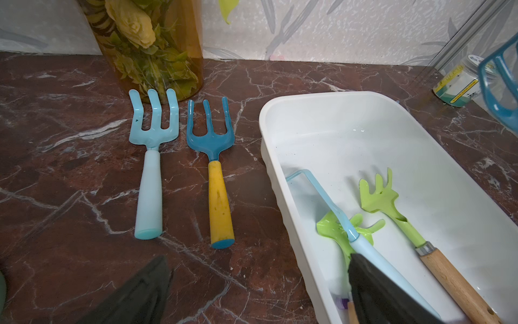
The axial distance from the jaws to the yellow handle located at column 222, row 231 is 7.9 centimetres.
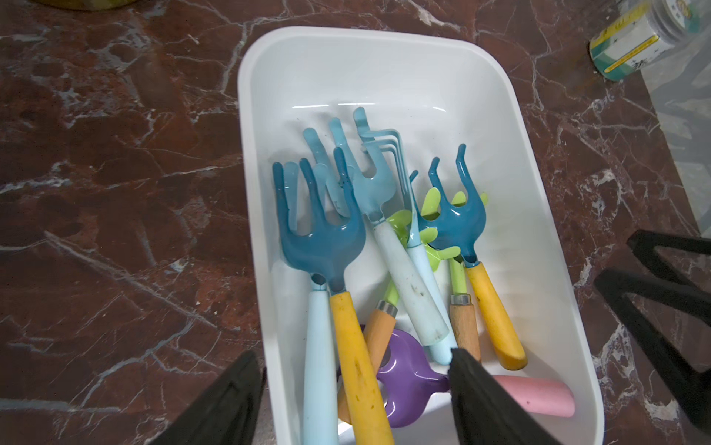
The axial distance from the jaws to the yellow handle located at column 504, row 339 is 10.4 centimetres.
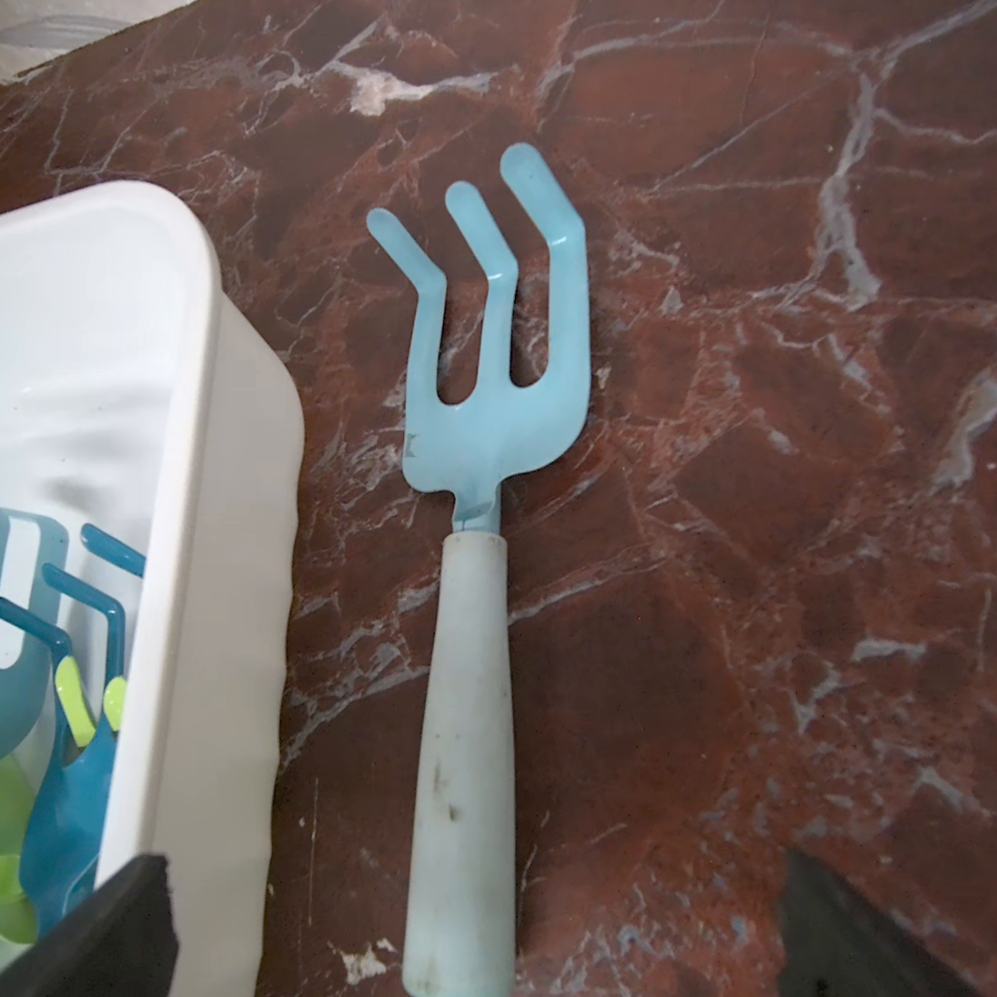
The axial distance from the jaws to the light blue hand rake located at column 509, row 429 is 11.1 centimetres.
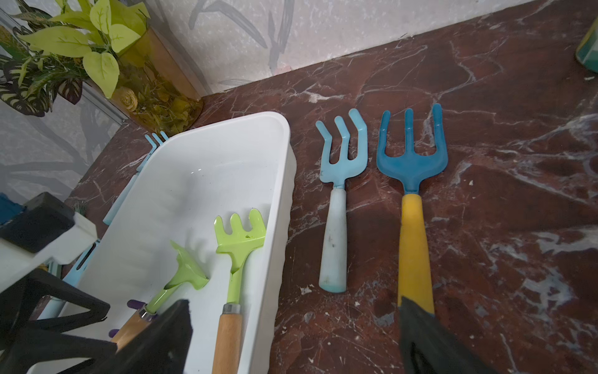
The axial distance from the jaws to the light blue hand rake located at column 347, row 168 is 18.4 centimetres.
